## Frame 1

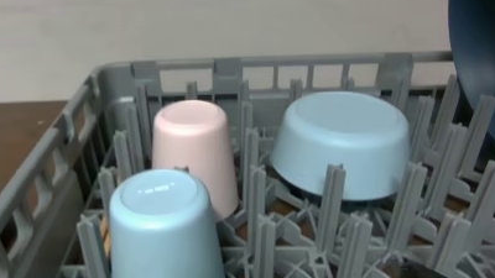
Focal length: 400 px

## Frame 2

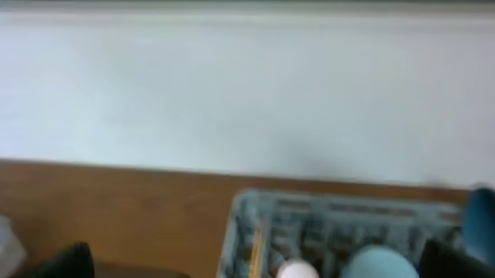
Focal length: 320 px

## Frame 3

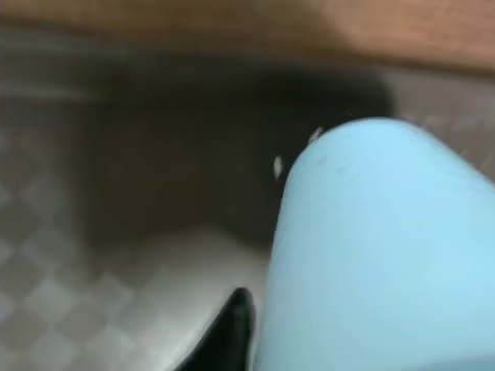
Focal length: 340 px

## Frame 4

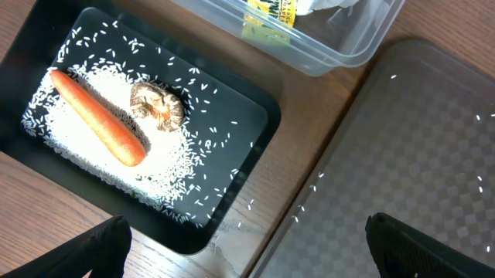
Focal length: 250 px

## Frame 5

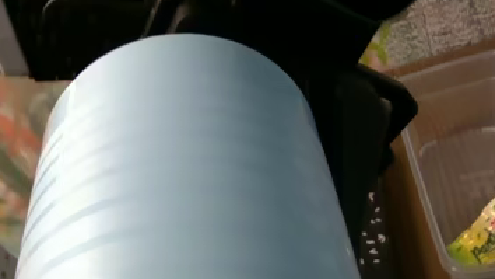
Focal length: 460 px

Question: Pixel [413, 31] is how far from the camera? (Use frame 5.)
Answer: 81 cm

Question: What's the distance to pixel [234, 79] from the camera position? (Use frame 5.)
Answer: 10 cm

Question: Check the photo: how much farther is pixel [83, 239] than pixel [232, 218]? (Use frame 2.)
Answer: 10 cm

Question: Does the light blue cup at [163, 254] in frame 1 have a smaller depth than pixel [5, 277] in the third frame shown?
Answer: nope

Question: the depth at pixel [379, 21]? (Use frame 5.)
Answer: 14 cm

